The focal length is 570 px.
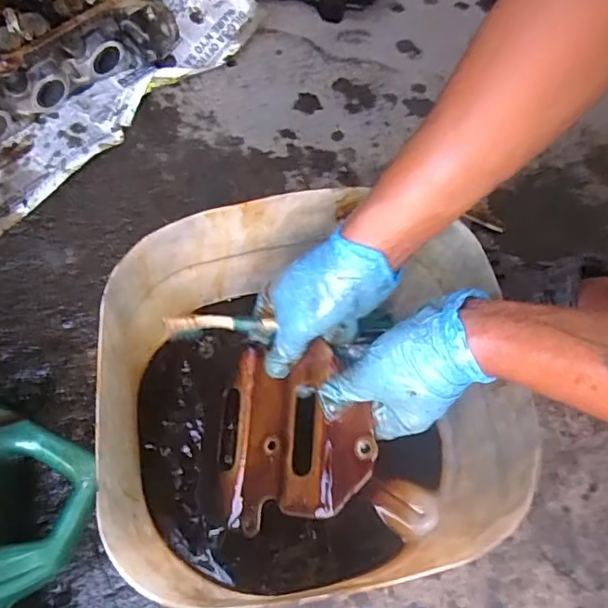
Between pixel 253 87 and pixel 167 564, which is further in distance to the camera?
pixel 253 87

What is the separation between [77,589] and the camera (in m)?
0.453

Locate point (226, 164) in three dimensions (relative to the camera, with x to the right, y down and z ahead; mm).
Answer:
(-97, -164, 667)

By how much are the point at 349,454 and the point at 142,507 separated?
17.6cm

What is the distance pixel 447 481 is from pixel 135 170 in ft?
1.555

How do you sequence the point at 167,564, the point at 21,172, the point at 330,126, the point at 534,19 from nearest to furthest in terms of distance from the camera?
1. the point at 534,19
2. the point at 167,564
3. the point at 21,172
4. the point at 330,126

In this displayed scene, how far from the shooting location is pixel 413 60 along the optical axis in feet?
2.581

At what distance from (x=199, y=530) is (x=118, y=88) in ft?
1.787

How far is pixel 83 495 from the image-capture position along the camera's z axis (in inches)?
16.38

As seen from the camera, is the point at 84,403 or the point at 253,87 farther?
the point at 253,87

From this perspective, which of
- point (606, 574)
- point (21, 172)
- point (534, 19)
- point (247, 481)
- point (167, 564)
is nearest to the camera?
point (534, 19)

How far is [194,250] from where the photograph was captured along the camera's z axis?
0.474 metres

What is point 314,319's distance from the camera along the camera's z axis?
42.8 cm

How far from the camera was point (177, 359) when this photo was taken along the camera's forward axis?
53.1 centimetres

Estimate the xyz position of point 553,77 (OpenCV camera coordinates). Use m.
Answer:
(0.140, -0.131, 0.361)

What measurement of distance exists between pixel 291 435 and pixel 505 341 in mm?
179

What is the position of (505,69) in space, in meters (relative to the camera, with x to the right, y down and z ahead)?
(0.115, -0.139, 0.364)

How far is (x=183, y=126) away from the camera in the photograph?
2.250 feet

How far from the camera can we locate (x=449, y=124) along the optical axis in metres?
0.384

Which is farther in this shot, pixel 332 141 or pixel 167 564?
pixel 332 141

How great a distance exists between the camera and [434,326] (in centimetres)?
38.0

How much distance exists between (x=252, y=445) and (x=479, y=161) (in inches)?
10.84

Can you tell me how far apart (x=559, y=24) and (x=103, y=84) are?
0.544m
